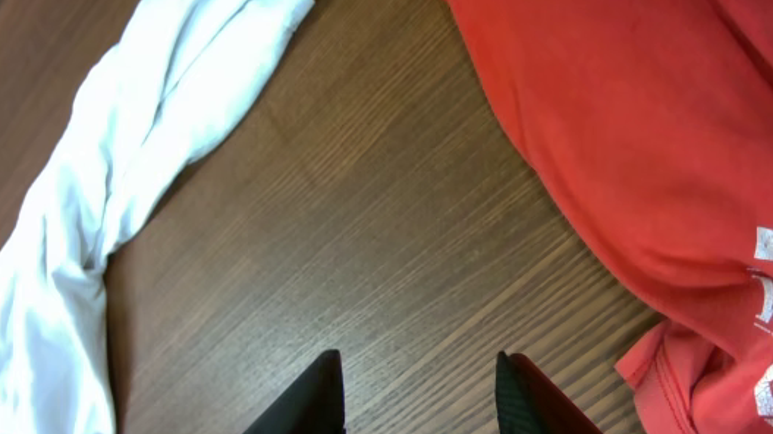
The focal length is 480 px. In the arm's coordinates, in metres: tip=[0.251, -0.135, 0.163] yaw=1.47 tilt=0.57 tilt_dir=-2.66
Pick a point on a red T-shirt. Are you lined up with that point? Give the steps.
Red T-shirt: at (691, 68)
Going straight down, the gripper lands at: (540, 277)
Gap right in the image ≈ 0.071 m
Gap up in the image ≈ 0.101 m
Image right, in the arm's axes = (cos(yaw), sin(yaw)) = (cos(1.47), sin(1.47)) = (0.101, 0.995)
Image up, in the arm's axes = (-sin(yaw), cos(yaw)) = (-0.995, 0.101)
Move = gap right * image right + gap up * image up = 0.071 * (0.101, 0.995) + 0.101 * (-0.995, 0.101) = (-0.093, 0.081) m
New position = tip + move = (0.251, -0.135) + (-0.093, 0.081) = (0.158, -0.054) m
Distance to move = sqrt((-0.093)^2 + 0.081^2) = 0.123 m
Lined up (within 0.02 m)? 0.123 >= 0.02, so no
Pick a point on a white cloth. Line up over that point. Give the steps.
White cloth: at (169, 90)
Going straight down, the gripper lands at: (540, 277)
Gap right in the image ≈ -0.265 m
Gap up in the image ≈ 0.125 m
Image right, in the arm's axes = (cos(yaw), sin(yaw)) = (cos(1.47), sin(1.47)) = (0.101, 0.995)
Image up, in the arm's axes = (-sin(yaw), cos(yaw)) = (-0.995, 0.101)
Move = gap right * image right + gap up * image up = -0.265 * (0.101, 0.995) + 0.125 * (-0.995, 0.101) = (-0.151, -0.251) m
New position = tip + move = (0.251, -0.135) + (-0.151, -0.251) = (0.100, -0.386) m
Distance to move = sqrt((-0.151)^2 + (-0.251)^2) = 0.293 m
Lined up to begin with (within 0.02 m)? 0.293 >= 0.02, so no
